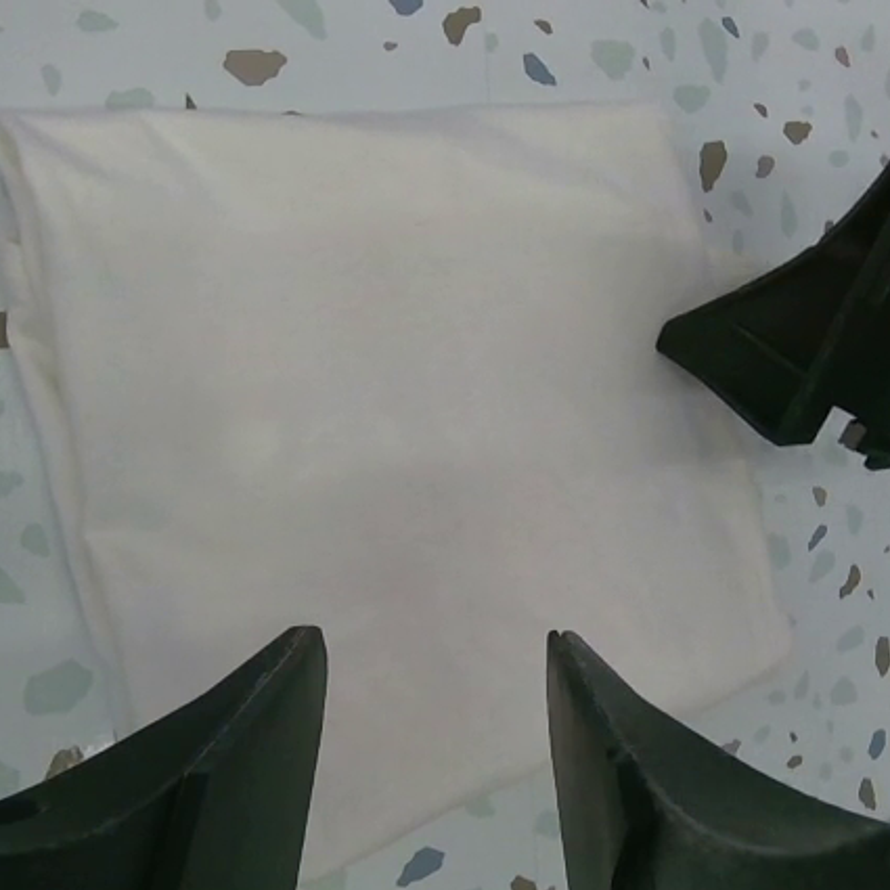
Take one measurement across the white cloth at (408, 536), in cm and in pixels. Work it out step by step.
Physical span ≈ 24.9 cm
Opposite edges: (325, 117), (461, 799)
Span in pixels = √((461 − 325)² + (799 − 117)²) = 695 px
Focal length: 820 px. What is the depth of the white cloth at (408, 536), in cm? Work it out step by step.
Depth = focal length × physical span ÷ span in pixels = 820 × 24.9 ÷ 695 = 29.4 cm
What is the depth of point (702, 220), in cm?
35.5
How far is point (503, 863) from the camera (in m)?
0.316
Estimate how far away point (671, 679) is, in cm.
35.1
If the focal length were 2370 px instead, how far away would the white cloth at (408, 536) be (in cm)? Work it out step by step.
Depth = focal length × physical span ÷ span in pixels = 2370 × 24.9 ÷ 695 = 84.9 cm
